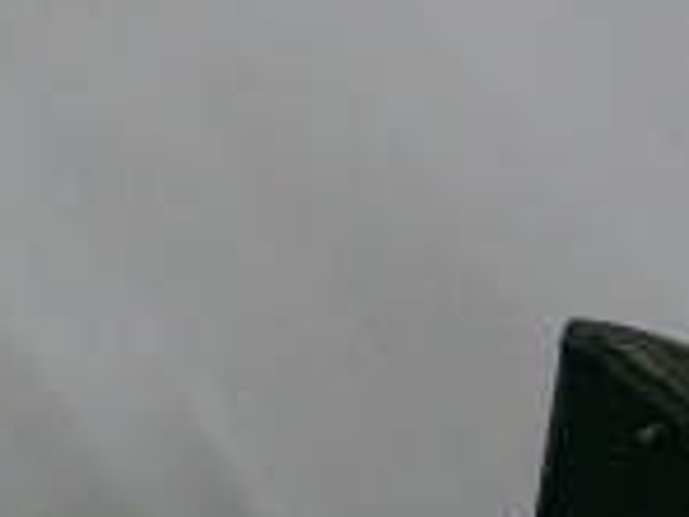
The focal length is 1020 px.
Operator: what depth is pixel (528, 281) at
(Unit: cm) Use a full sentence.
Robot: Looking through the camera, pixel (528, 281) is about 18.0 cm away.
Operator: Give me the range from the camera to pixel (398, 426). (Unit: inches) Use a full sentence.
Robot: In this image, the depth of pixel (398, 426) is roughly 6.2 in.
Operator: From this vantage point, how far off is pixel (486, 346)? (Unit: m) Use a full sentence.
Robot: Relative to the camera, pixel (486, 346) sits at a depth of 0.170 m.
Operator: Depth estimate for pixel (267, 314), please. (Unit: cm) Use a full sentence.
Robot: The distance between the lens and pixel (267, 314) is 15.7 cm.
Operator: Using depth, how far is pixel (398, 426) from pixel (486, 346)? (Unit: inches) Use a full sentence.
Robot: Pixel (398, 426) and pixel (486, 346) sit about 0.9 in from each other.
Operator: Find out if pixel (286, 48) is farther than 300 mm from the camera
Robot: No.
